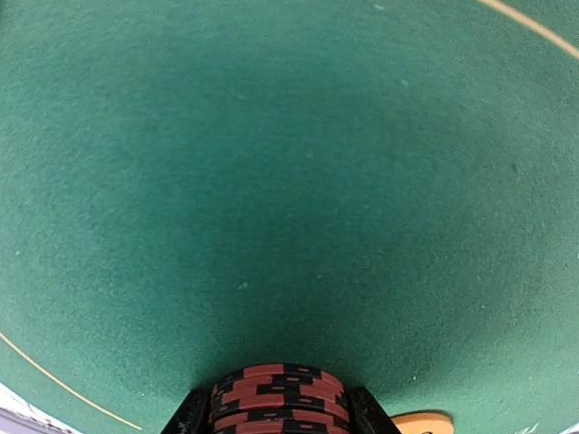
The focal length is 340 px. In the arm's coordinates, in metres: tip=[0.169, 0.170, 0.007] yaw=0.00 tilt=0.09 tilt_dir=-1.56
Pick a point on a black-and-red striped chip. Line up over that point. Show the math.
Black-and-red striped chip: at (288, 427)
Where the gripper would land: (279, 405)
Offset right in the image ≈ 0.002 m
Offset up in the image ≈ 0.023 m (measured parallel to the ground, though from here the point appears below the landing spot)
Image right, in the arm's axes = (cos(yaw), sin(yaw)) = (cos(0.00), sin(0.00)) = (1.000, 0.000)
Image up, in the arm's axes = (-sin(yaw), cos(yaw)) = (0.000, 1.000)
Move = offset right × image right + offset up × image up = 0.002 × (1.000, 0.000) + 0.023 × (0.000, 1.000) = (0.002, 0.023) m
Goal = tip + move = (0.169, 0.170) + (0.002, 0.023) = (0.171, 0.193) m
Length of the move = √(0.002² + 0.023²) = 0.023 m
Lined up before the move (within 0.02 m)? 0.023 ≥ 0.02, so no
